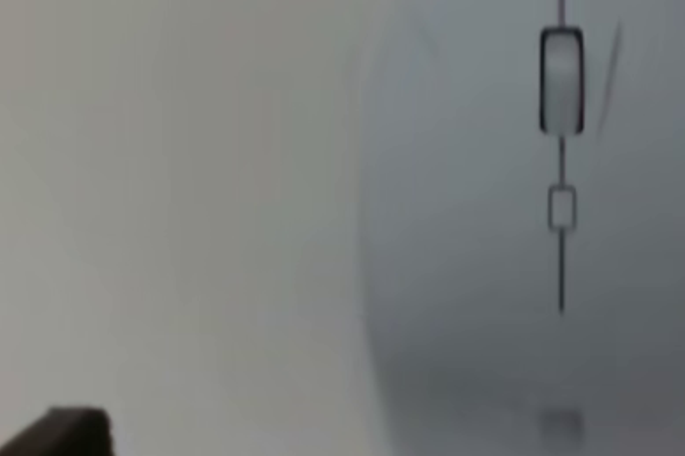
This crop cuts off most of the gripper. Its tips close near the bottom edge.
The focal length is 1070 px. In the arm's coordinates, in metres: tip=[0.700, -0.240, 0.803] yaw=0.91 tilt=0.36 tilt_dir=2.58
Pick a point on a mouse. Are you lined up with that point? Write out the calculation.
Mouse: at (562, 282)
Where the gripper would land: (467, 352)
Offset right in the picture ≈ 0.014 m
Offset up in the picture ≈ 0.011 m
Picture right, in the arm's axes = (cos(yaw), sin(yaw)) = (cos(0.91), sin(0.91)) = (0.614, 0.790)
Picture up, in the arm's axes = (-sin(yaw), cos(yaw)) = (-0.790, 0.614)
Move = offset right × picture right + offset up × picture up = 0.014 × (0.614, 0.790) + 0.011 × (-0.790, 0.614) = (0.000, 0.018) m
Goal = tip + move = (0.700, -0.240) + (0.000, 0.018) = (0.700, -0.222) m
Distance to move = √(0.000² + 0.018²) = 0.018 m
Lined up (within 0.02 m)? 0.018 < 0.02, so yes
